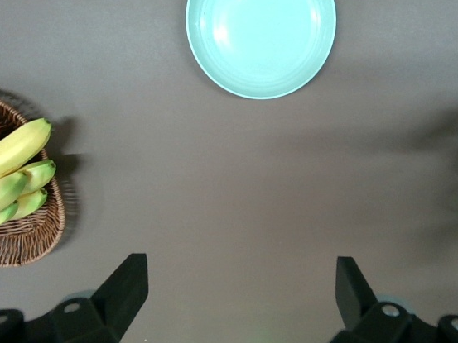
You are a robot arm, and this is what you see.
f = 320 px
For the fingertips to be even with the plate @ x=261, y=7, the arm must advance 29.4 centimeters.
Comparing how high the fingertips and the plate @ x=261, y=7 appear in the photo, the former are lower.
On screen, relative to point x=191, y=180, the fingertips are lower.
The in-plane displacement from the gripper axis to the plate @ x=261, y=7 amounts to 0.8 centimeters to the right and 23.7 centimeters up.
